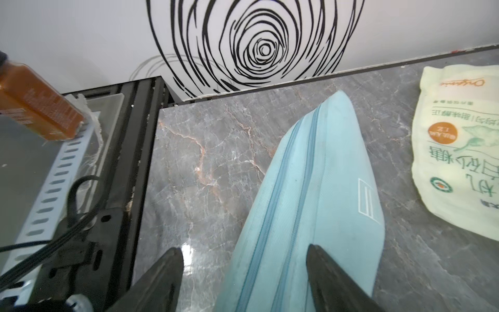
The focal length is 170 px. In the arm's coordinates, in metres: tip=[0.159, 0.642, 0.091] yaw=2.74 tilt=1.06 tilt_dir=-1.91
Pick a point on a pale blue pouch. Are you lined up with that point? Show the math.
Pale blue pouch: at (305, 194)
Going straight down, the gripper lands at: (250, 264)
Offset right in the picture ≈ 0.043 m
Offset up in the picture ≈ 0.035 m
Picture right, in the arm's axes = (cos(yaw), sin(yaw)) = (cos(2.74), sin(2.74)) = (-0.920, 0.391)
Picture up, in the arm's axes = (-sin(yaw), cos(yaw)) = (-0.391, -0.920)
Move = offset right · picture right + offset up · picture up = 0.043 · (-0.920, 0.391) + 0.035 · (-0.391, -0.920) = (-0.053, -0.015) m
Target = tip + move = (0.159, 0.642) + (-0.053, -0.015) = (0.106, 0.627) m
Distance to move = √((-0.053)² + (-0.015)²) = 0.055 m
Lined up (within 0.02 m)? 0.055 ≥ 0.02, so no
